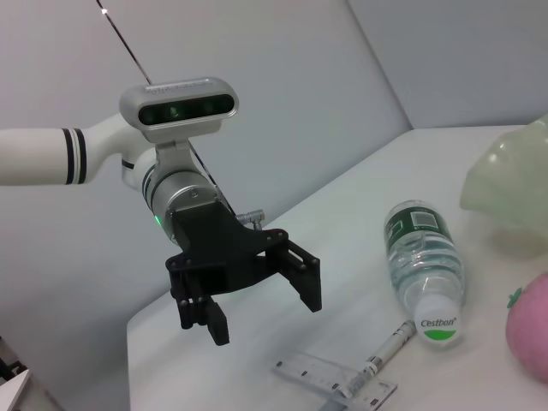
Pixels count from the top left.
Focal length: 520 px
The real-world width of the bottle seen at [424, 261] is close to 0.058 meters.
In this image, the depth of the ruler seen at [330, 380] is roughly 0.407 meters.
